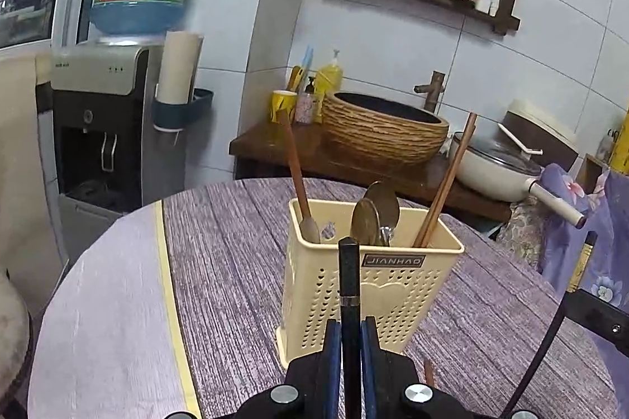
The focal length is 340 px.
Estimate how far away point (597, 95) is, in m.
1.059
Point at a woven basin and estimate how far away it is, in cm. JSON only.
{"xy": [375, 128], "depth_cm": 83.7}
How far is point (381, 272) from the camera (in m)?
0.268
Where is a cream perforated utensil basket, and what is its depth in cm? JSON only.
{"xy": [400, 279], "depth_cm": 27.8}
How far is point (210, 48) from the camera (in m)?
0.776
